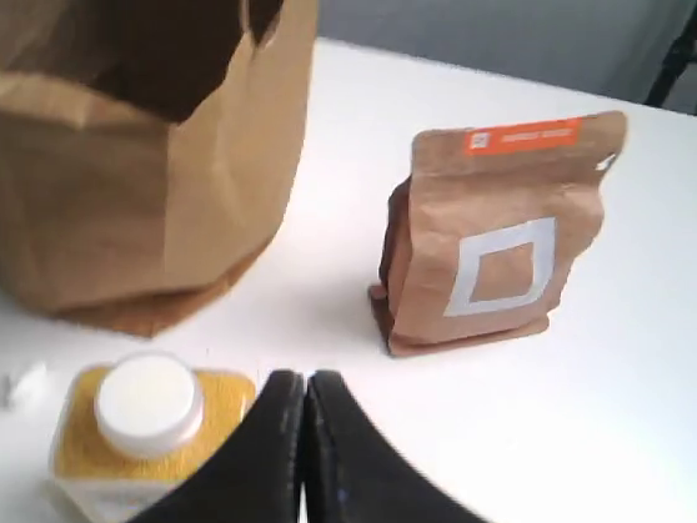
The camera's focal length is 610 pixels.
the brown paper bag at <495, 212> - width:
13.1 centimeters
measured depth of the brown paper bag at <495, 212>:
36.0 centimeters
